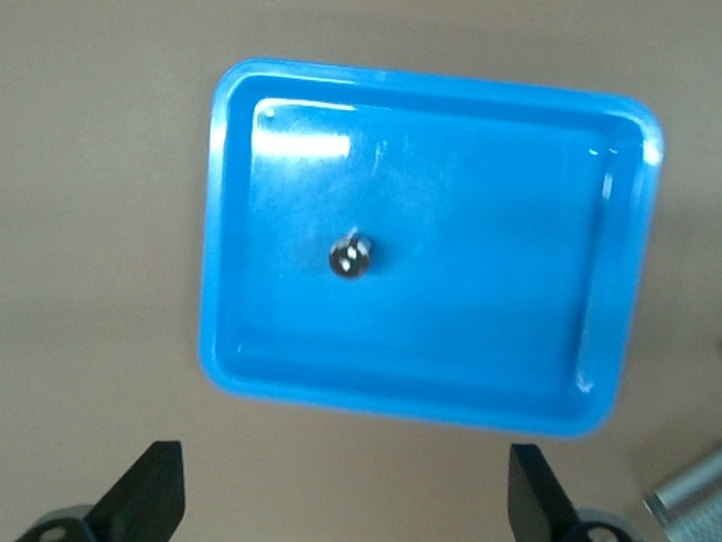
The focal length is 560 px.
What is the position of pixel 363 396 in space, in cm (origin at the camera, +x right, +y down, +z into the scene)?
(0.3, 10.2, 44.9)

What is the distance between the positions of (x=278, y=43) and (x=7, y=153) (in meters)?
0.24

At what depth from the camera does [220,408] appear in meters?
0.49

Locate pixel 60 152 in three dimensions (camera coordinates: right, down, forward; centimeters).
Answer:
(-24.7, -9.8, 46.1)

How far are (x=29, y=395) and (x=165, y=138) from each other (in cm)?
26.4

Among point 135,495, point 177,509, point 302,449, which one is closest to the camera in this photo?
point 135,495

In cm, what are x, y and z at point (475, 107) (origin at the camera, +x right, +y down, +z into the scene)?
(8.6, -12.3, 41.2)

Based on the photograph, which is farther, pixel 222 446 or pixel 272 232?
pixel 222 446

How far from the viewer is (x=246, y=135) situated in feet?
1.44

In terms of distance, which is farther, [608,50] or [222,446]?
[222,446]

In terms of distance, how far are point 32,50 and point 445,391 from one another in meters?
0.43

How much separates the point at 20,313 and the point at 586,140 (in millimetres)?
497

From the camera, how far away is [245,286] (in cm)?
46.7

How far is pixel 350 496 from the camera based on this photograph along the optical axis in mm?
496

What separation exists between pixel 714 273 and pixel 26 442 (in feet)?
2.01

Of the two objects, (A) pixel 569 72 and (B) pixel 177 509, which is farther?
(A) pixel 569 72

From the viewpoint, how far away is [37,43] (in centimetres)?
44.7

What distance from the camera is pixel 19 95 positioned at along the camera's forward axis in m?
0.46

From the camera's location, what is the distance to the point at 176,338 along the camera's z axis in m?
0.48

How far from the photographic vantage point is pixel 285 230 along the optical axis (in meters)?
0.46

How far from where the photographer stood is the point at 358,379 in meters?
0.47

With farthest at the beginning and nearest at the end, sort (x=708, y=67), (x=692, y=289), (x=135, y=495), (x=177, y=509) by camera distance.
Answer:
(x=692, y=289), (x=708, y=67), (x=177, y=509), (x=135, y=495)

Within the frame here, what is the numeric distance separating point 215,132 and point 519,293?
27.1 centimetres
